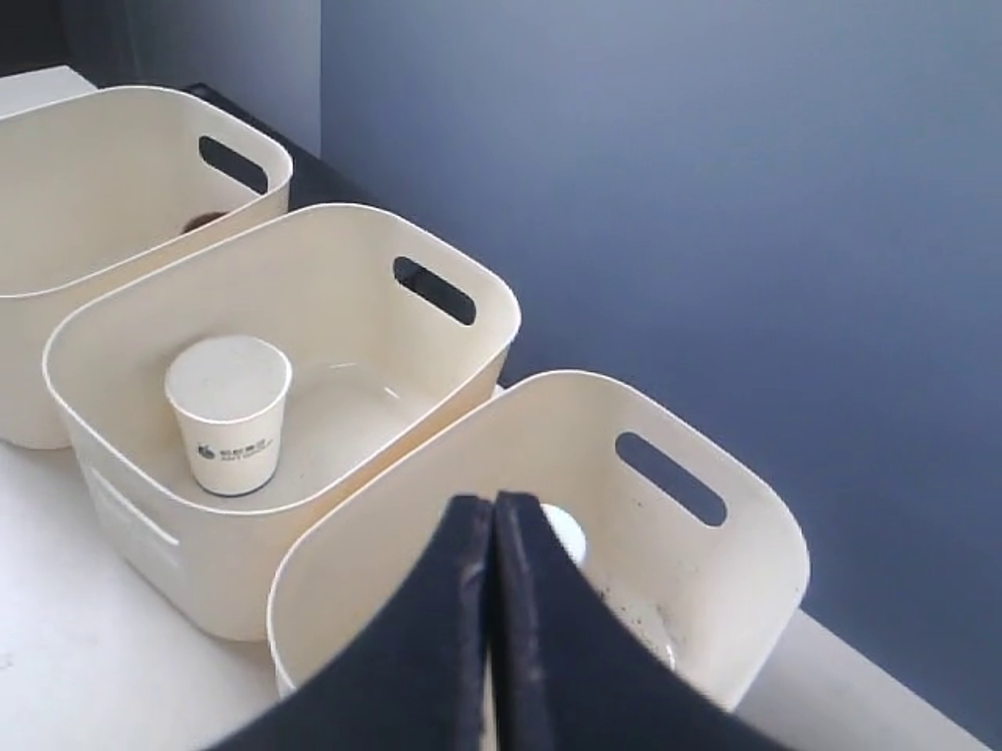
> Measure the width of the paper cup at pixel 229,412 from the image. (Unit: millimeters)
62 mm.
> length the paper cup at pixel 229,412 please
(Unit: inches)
4.0 in.
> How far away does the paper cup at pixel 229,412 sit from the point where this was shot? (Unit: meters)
0.476 m.
